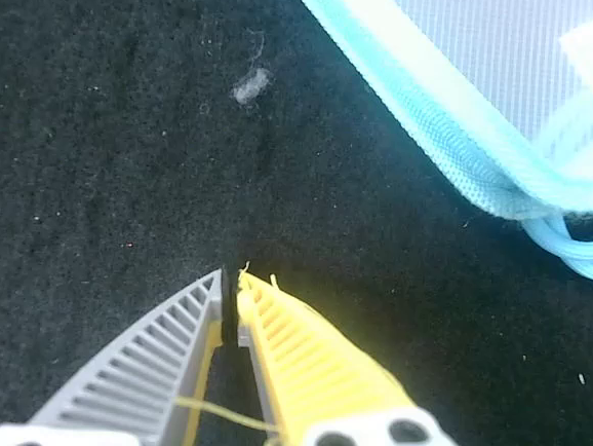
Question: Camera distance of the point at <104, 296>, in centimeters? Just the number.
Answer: 15.0

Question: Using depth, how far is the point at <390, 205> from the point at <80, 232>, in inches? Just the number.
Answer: 4.1

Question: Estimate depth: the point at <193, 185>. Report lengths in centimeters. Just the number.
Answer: 15.5

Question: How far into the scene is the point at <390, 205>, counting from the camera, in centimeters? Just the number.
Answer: 15.7

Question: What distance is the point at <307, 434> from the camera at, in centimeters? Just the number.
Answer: 7.7

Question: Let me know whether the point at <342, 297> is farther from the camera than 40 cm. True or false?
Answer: false

